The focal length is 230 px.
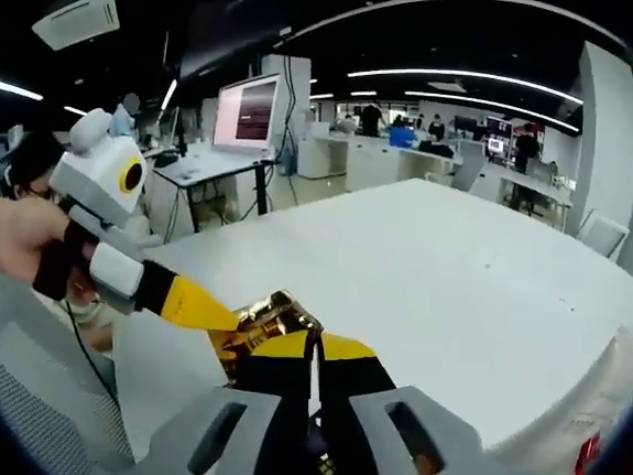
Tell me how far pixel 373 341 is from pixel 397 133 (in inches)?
106.94

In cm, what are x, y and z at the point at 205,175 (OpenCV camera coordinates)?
(-25.2, -13.9, 47.4)

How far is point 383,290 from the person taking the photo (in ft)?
1.09

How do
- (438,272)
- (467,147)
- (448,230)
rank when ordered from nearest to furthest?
(438,272), (448,230), (467,147)

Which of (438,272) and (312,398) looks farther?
(438,272)

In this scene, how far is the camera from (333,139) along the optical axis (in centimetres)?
313.1

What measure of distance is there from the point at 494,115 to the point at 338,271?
5720 mm

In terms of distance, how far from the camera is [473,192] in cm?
167.5

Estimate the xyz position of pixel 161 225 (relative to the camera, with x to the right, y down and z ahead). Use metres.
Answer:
(-1.214, -0.087, 1.536)

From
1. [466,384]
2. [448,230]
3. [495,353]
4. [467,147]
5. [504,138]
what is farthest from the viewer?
[504,138]

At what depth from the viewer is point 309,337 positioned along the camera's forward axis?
0.346 feet

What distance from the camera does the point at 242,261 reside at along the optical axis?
1.293ft

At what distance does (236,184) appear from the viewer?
1.83 metres

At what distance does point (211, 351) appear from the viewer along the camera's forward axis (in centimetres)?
22.7

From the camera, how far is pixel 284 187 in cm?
337.3

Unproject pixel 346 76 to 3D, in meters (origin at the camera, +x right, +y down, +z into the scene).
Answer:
(0.684, -3.646, 4.360)

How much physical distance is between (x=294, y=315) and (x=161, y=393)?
7.53 inches

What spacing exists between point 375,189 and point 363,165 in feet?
6.84

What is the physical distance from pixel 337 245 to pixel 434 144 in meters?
2.38

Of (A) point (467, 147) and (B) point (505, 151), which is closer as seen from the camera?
(A) point (467, 147)

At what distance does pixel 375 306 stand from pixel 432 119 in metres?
5.75

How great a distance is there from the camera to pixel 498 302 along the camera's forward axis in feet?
0.93

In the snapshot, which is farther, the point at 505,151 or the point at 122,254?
the point at 505,151
